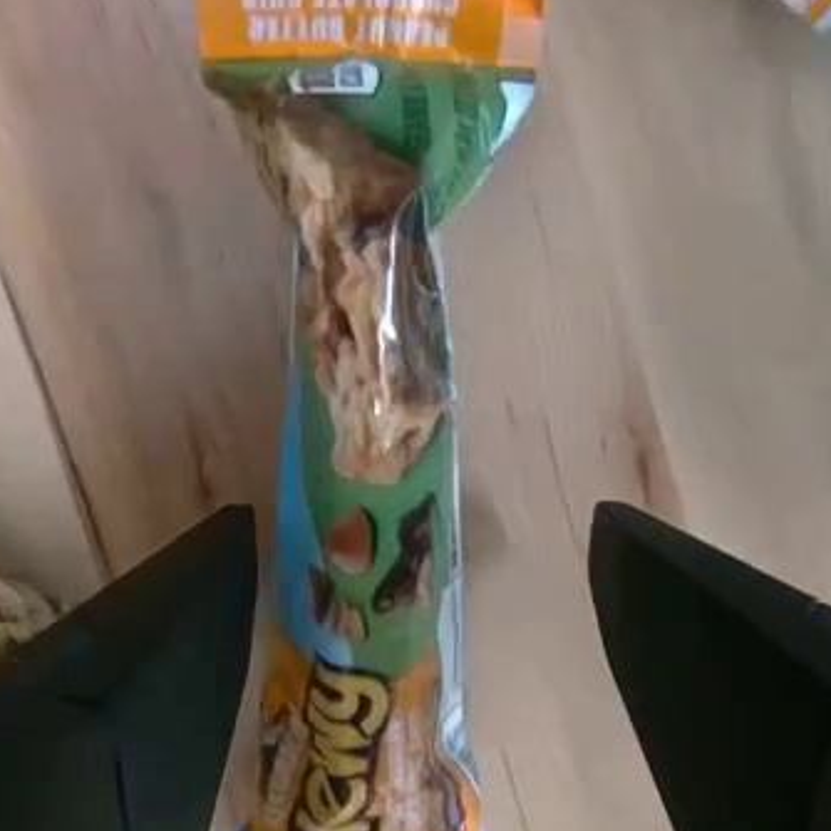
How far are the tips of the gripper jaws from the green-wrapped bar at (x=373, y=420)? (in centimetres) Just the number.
2.4
